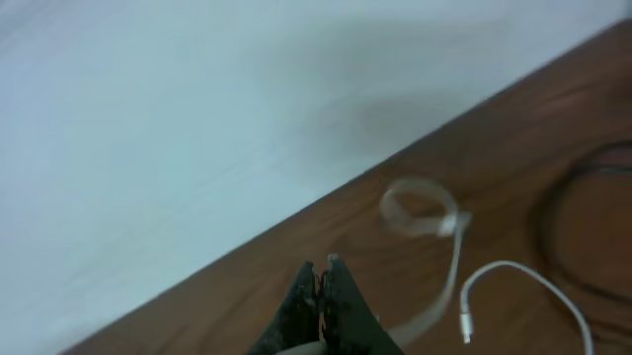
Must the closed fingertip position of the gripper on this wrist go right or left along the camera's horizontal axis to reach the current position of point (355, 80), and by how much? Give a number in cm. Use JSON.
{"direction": "right", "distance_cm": 4.2}

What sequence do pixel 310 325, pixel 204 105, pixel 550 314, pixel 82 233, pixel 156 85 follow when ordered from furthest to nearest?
pixel 82 233 > pixel 550 314 > pixel 204 105 > pixel 156 85 > pixel 310 325

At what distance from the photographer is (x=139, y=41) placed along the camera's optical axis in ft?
0.73

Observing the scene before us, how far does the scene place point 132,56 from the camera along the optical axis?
228mm

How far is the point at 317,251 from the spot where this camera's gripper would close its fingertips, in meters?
0.35

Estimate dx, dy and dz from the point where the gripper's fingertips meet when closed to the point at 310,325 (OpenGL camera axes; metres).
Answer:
(0.000, 0.004, 0.029)

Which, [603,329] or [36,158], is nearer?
[36,158]

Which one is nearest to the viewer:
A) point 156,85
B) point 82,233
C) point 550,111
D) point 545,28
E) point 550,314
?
point 156,85

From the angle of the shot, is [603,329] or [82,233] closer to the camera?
[603,329]

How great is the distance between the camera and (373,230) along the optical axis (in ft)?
1.37

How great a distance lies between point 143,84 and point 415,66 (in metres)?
0.26

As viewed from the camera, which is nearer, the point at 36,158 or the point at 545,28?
the point at 36,158

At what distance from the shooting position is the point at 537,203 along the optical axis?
0.36m

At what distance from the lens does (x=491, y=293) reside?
0.34 m

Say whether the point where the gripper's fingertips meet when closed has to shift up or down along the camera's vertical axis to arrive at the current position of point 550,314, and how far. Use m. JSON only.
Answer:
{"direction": "down", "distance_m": 0.101}

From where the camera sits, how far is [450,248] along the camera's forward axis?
373 mm

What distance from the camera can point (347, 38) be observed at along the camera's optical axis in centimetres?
28.0

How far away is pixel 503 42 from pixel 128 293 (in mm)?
593

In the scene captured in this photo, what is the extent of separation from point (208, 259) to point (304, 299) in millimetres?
442

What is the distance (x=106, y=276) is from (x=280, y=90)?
339 mm

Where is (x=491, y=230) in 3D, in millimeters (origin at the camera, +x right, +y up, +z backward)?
(204, -62, -364)

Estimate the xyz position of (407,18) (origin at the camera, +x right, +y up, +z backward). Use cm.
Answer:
(8.5, 14.3, -28.7)

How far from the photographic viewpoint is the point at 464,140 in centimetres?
42.2

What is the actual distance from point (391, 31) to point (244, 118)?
0.16 m

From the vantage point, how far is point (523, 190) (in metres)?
0.37

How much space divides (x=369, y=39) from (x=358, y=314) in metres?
0.27

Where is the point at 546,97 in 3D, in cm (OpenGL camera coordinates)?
(29.7, 10.1, -40.4)
